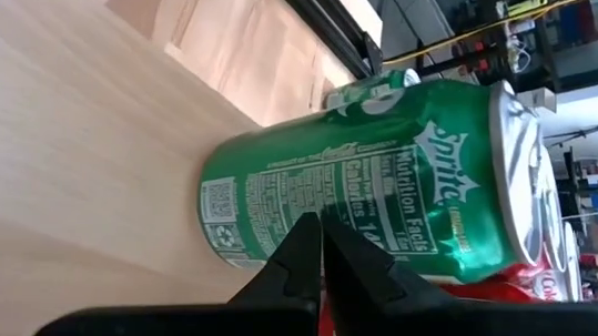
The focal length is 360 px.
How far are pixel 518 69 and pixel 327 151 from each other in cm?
296.8

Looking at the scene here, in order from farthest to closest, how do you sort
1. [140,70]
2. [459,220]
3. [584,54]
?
[584,54]
[140,70]
[459,220]

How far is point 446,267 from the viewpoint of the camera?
106 mm

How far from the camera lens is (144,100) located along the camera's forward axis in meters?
0.149

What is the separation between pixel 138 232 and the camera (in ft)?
0.459

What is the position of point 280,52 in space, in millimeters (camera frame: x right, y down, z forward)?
(-24, -146, 453)

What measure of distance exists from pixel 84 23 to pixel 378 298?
0.467 ft

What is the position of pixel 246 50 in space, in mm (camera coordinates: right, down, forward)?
(-60, -134, 408)

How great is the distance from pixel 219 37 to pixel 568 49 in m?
5.034

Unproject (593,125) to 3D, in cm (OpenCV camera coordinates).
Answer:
(345.4, -49.6, 421.4)

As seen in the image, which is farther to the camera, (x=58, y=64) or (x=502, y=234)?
(x=58, y=64)

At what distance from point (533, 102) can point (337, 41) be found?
485.7 cm

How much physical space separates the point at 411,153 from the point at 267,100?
34.0cm

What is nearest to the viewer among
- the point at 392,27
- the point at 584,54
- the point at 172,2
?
the point at 172,2

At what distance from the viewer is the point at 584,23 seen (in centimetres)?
391.6

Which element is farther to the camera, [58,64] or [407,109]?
[58,64]

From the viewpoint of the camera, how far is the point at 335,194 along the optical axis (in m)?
0.114

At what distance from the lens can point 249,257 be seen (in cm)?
15.5

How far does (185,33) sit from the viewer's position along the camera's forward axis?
0.346m

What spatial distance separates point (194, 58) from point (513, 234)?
12.80 inches

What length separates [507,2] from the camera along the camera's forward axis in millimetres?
2095

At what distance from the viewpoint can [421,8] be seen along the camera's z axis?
10.892 ft

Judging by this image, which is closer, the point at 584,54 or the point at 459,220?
the point at 459,220
